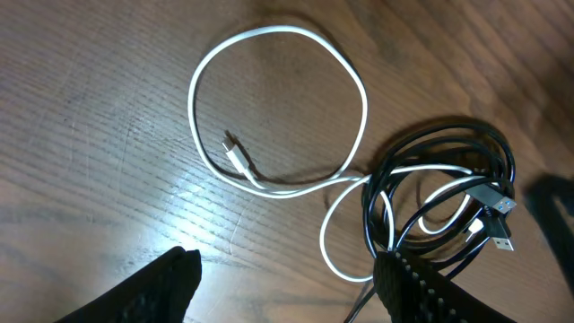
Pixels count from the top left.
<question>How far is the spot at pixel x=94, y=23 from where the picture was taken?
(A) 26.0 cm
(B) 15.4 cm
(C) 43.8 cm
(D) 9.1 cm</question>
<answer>(B)</answer>
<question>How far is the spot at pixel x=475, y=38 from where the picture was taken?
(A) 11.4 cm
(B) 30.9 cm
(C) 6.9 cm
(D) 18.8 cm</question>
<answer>(D)</answer>
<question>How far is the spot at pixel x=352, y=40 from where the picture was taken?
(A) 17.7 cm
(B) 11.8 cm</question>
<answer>(A)</answer>
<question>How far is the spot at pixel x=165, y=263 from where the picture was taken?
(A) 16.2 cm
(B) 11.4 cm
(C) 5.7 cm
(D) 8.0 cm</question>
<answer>(D)</answer>
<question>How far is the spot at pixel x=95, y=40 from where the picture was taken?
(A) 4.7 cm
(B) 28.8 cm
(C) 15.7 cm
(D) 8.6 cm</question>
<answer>(C)</answer>
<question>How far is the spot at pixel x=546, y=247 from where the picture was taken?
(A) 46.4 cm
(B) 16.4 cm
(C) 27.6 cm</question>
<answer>(C)</answer>
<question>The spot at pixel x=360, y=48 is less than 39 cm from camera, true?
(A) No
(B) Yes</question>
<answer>(B)</answer>
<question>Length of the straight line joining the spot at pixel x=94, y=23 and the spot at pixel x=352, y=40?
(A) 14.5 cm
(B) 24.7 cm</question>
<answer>(A)</answer>
